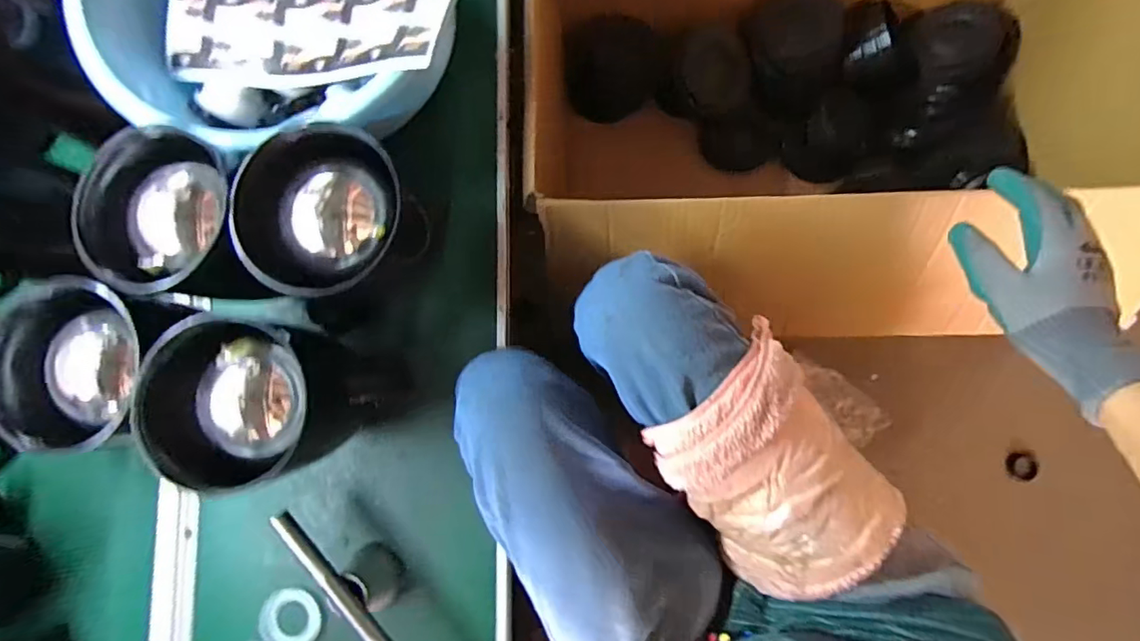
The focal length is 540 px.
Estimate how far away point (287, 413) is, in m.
0.41
